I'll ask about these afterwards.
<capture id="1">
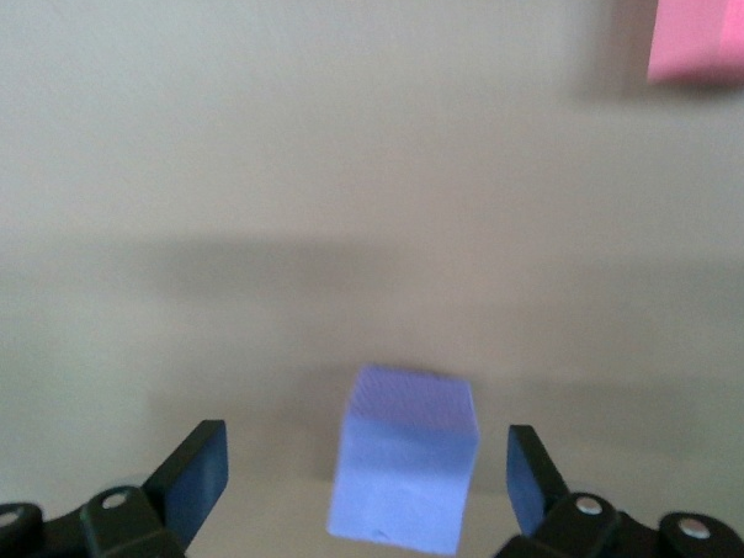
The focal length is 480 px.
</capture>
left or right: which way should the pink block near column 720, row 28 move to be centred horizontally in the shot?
Left.
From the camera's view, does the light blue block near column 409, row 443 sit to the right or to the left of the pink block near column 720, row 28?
Left.
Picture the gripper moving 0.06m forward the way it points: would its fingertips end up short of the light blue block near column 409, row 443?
Nope.
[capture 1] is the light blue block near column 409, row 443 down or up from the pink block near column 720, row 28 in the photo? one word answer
Down.
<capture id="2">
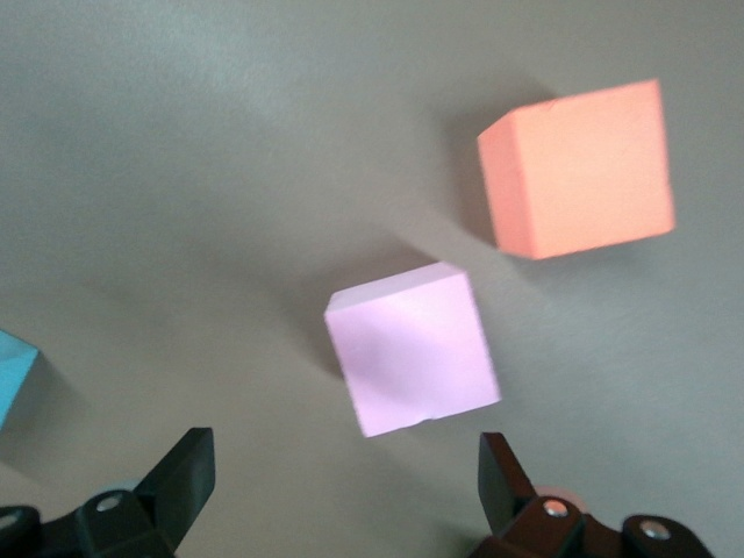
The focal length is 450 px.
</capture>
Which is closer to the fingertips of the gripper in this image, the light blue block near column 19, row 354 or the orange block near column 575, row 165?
The orange block.
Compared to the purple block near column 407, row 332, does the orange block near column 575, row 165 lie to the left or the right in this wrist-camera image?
Right.
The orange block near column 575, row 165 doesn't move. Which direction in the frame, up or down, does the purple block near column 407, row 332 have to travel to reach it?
Up.
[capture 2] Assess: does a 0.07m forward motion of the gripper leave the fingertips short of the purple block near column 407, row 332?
Nope.
